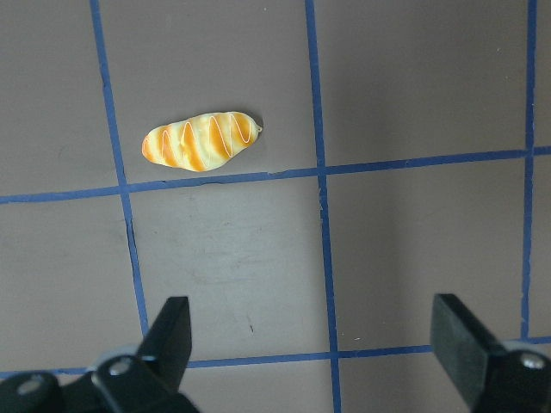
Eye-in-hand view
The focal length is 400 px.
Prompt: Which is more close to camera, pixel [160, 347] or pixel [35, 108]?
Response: Pixel [160, 347]

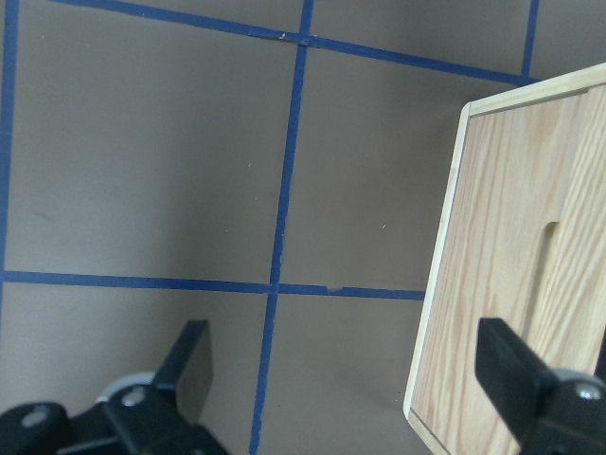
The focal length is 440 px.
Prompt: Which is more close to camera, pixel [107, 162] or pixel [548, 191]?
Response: Pixel [548, 191]

